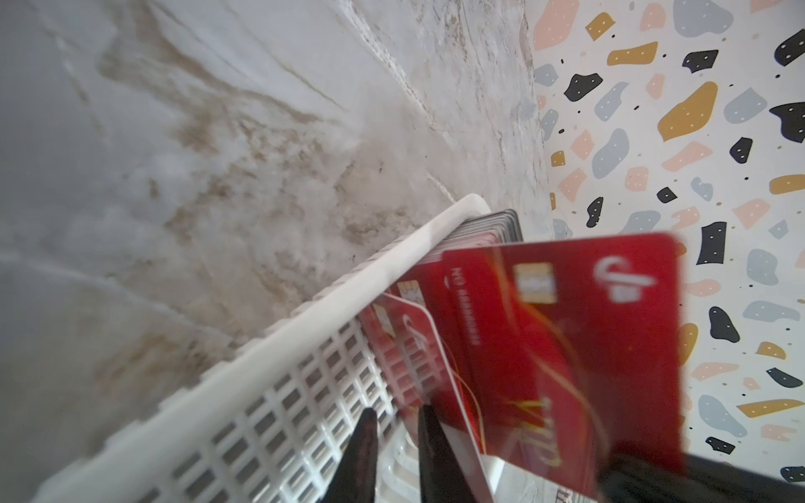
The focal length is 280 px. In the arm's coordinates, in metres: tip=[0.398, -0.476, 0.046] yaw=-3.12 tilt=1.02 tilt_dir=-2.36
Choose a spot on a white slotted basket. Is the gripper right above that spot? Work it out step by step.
White slotted basket: at (247, 437)
Where the gripper would land: (350, 405)
Gap right in the picture ≈ -0.039 m
Gap up in the picture ≈ 0.000 m
Picture right, in the arm's axes = (cos(yaw), sin(yaw)) = (cos(-3.12), sin(-3.12)) = (-1.000, -0.022)
Picture up, in the arm's axes = (-sin(yaw), cos(yaw)) = (0.022, -1.000)
Move = gap right × picture right + gap up × picture up = -0.039 × (-1.000, -0.022) + 0.000 × (0.022, -1.000) = (0.039, 0.001) m
New position = tip + move = (0.398, -0.476) + (0.039, 0.001) = (0.437, -0.475) m
Length of the move = √(0.039² + 0.001²) = 0.039 m
Lined up (within 0.02 m)? 0.039 ≥ 0.02, so no
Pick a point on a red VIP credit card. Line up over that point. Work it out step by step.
Red VIP credit card: at (566, 309)
Where the gripper would land: (350, 405)
Gap right in the picture ≈ 0.005 m
Gap up in the picture ≈ 0.034 m
Picture right, in the arm's axes = (cos(yaw), sin(yaw)) = (cos(-3.12), sin(-3.12)) = (-1.000, -0.022)
Picture up, in the arm's axes = (-sin(yaw), cos(yaw)) = (0.022, -1.000)
Move = gap right × picture right + gap up × picture up = 0.005 × (-1.000, -0.022) + 0.034 × (0.022, -1.000) = (-0.004, -0.034) m
New position = tip + move = (0.398, -0.476) + (-0.004, -0.034) = (0.394, -0.510) m
Length of the move = √((-0.004)² + (-0.034)²) = 0.034 m
Lined up already (within 0.02 m)? 0.034 ≥ 0.02, so no
